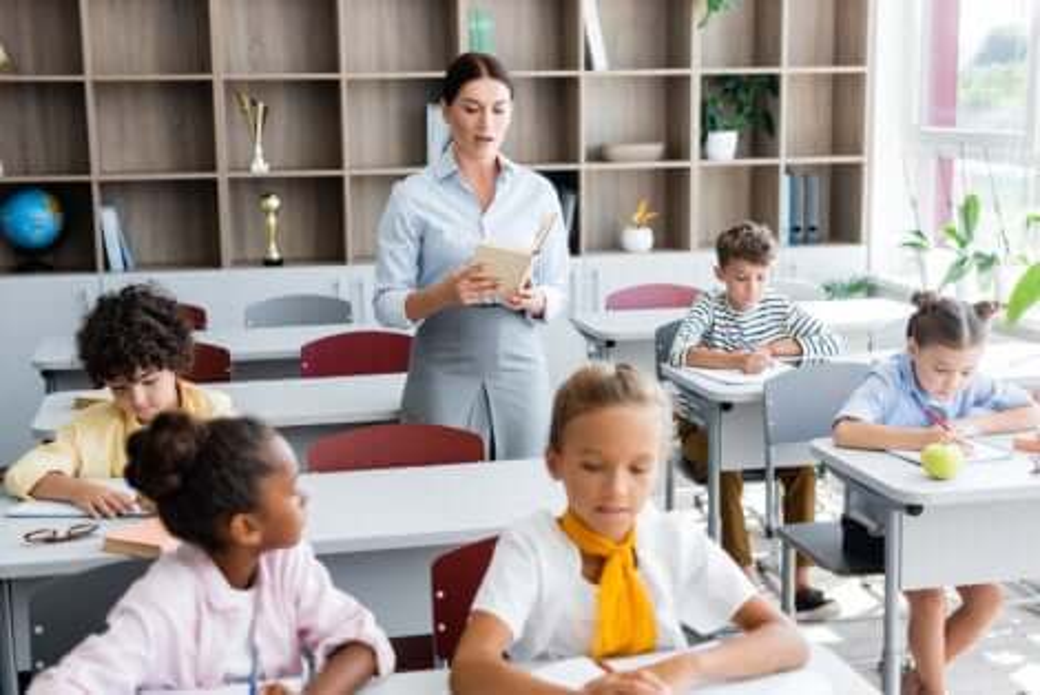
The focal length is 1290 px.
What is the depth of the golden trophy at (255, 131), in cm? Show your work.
Endpoints: (245, 91), (259, 174)
True span ≈ 36.2 cm
Apparent span = √((259 − 245)² + (174 − 91)²) = 84 px
Depth = focal length × true span / apparent span = 1290 × 36.2 / 84 = 555.9 cm
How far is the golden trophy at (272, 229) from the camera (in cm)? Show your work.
Endpoints: (270, 193), (273, 266)
True span ≈ 31.5 cm
Apparent span = √((273 − 270)² + (266 − 193)²) = 73 px
Depth = focal length × true span / apparent span = 1290 × 31.5 / 73 = 556.6 cm
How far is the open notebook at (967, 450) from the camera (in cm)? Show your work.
Endpoints: (894, 456), (1006, 449)
True span ≈ 24.1 cm
Apparent span = √((1006 − 894)² + (456 − 449)²) = 112 px
Depth = focal length × true span / apparent span = 1290 × 24.1 / 112 = 277.6 cm
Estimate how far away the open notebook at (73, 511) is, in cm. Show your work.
Endpoints: (7, 512), (148, 509)
True span ≈ 26.1 cm
Apparent span = √((148 − 7)² + (512 − 509)²) = 141 px
Depth = focal length × true span / apparent span = 1290 × 26.1 / 141 = 238.8 cm
